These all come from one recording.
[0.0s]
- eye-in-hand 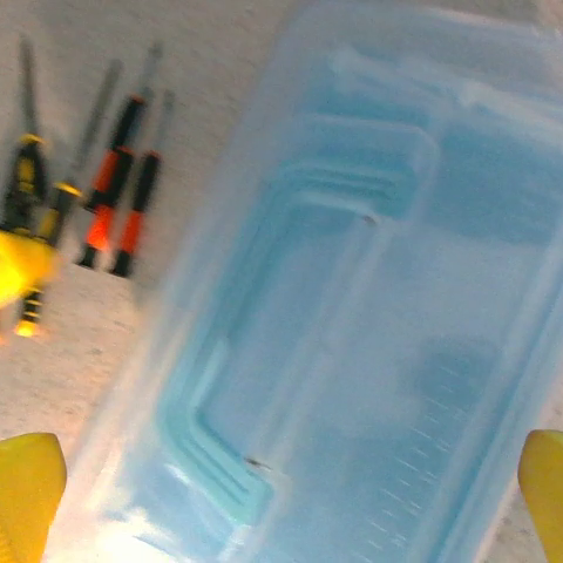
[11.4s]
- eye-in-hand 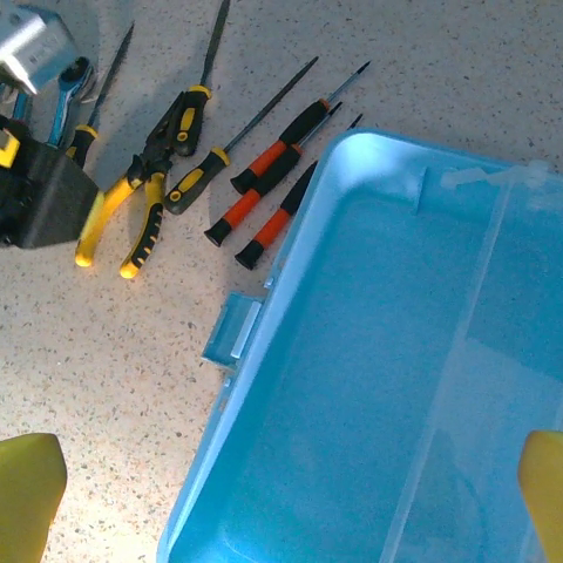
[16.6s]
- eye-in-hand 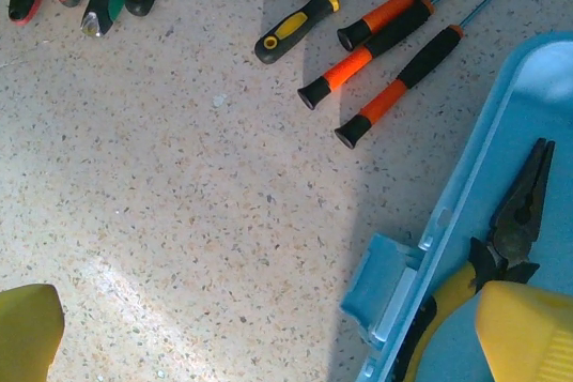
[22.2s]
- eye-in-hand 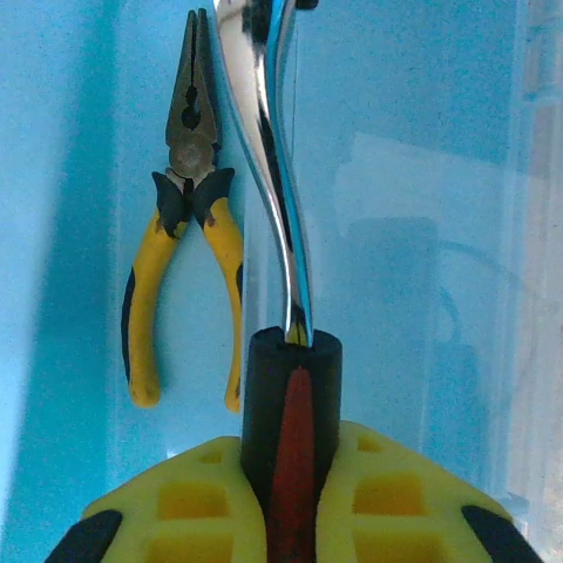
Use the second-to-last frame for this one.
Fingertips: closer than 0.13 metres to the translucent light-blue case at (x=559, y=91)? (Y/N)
N
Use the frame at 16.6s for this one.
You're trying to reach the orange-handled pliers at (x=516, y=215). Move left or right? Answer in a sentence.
To line up with the orange-handled pliers at (x=516, y=215), the gripper must shift right.
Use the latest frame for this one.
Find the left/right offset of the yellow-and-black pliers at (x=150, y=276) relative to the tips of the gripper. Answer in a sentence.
With respect to the gripper tips, the lateral displacement of the yellow-and-black pliers at (x=150, y=276) is 0.056 metres to the left.
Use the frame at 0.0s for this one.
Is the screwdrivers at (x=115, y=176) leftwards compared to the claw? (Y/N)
Y
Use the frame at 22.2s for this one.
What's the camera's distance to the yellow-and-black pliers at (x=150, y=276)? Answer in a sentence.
The yellow-and-black pliers at (x=150, y=276) lie at roughly 0.188 metres from the camera.
